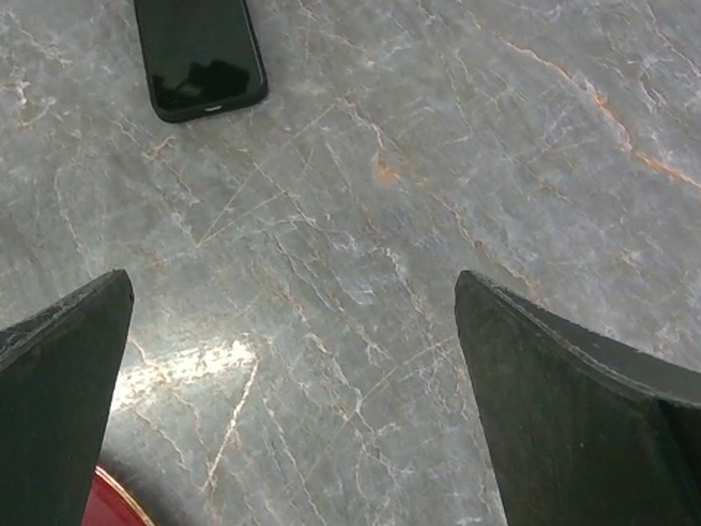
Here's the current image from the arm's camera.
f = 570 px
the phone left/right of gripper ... left
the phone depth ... 37.5cm
